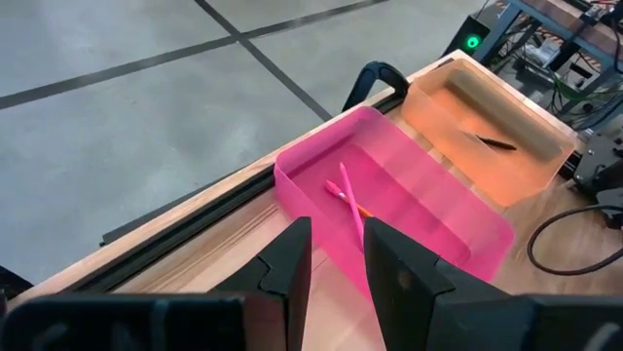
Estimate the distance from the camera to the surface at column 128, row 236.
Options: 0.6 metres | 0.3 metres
0.3 metres
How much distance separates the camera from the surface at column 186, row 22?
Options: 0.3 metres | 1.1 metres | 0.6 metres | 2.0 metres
2.0 metres
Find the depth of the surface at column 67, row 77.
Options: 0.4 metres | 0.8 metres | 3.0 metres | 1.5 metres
1.5 metres
